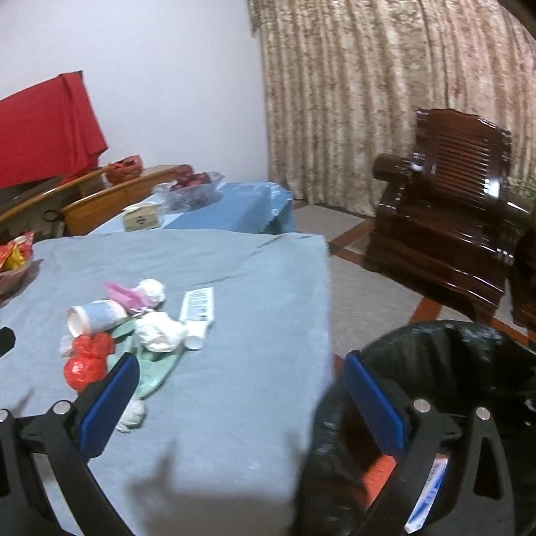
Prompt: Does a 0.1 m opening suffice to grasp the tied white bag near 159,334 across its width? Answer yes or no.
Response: Yes.

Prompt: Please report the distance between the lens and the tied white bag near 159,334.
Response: Roughly 10.8 in from the viewpoint.

